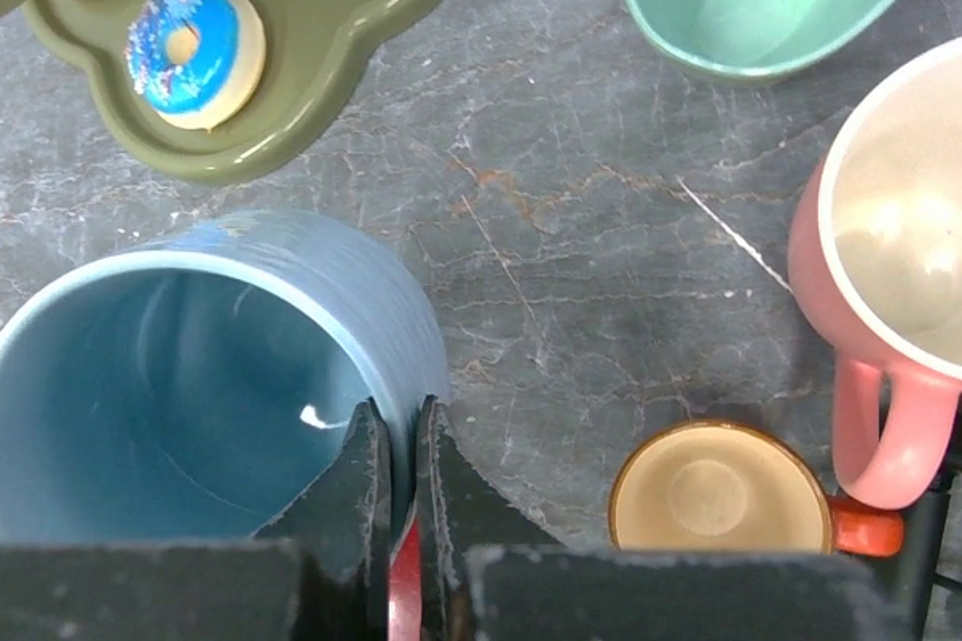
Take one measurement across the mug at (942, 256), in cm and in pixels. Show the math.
Actual size ≈ 9.8 cm
Edges: (942, 45), (942, 461)
Apparent size = 461 - 45 = 416 px
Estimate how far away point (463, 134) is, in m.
0.306
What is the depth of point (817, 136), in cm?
25.7
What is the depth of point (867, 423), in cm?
20.7
